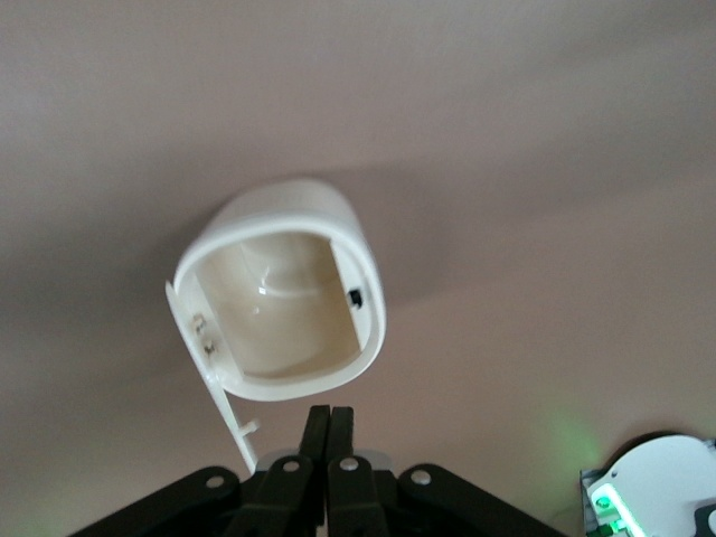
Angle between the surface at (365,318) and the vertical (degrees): 83
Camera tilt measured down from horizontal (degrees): 64
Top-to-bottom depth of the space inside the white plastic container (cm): 12
